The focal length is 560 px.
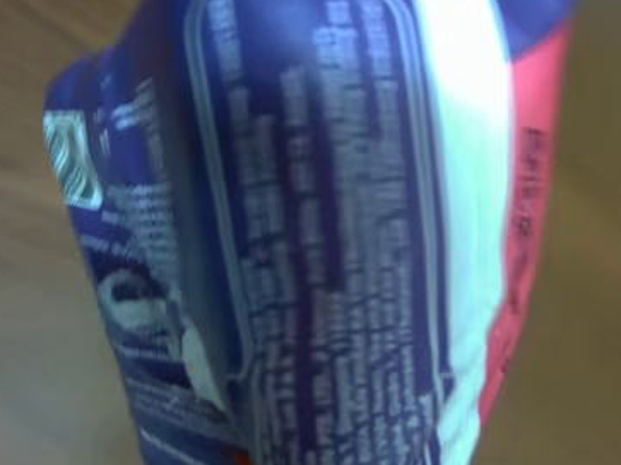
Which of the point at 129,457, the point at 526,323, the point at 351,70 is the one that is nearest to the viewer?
the point at 351,70

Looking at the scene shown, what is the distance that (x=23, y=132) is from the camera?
36.0 cm

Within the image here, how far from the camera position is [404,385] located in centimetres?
6.4

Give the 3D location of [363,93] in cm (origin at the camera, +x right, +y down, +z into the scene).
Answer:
(0.6, -1.5, 6.1)

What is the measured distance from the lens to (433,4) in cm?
6.4

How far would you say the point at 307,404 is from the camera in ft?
0.210

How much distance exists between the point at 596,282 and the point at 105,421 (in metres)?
0.386

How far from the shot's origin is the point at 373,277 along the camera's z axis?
6.3cm

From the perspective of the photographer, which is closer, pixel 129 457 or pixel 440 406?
pixel 440 406

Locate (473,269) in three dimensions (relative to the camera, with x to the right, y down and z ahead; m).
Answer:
(0.020, 0.005, 0.067)

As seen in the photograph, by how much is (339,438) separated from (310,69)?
0.136 feet

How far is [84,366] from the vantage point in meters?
0.336

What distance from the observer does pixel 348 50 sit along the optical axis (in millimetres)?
61

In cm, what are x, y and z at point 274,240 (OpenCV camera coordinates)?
(-0.4, 0.1, 6.4)

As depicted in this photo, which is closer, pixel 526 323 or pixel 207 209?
pixel 207 209

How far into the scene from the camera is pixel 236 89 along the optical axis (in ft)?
0.208

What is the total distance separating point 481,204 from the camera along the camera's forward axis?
0.067 metres

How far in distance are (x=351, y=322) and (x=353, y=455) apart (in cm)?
1.5

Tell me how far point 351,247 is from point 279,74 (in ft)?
0.067

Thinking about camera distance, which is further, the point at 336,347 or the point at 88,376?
the point at 88,376

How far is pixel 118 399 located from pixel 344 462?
12.02 inches

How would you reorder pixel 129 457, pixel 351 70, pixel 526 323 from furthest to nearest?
1. pixel 526 323
2. pixel 129 457
3. pixel 351 70

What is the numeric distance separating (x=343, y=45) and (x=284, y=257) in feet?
0.080
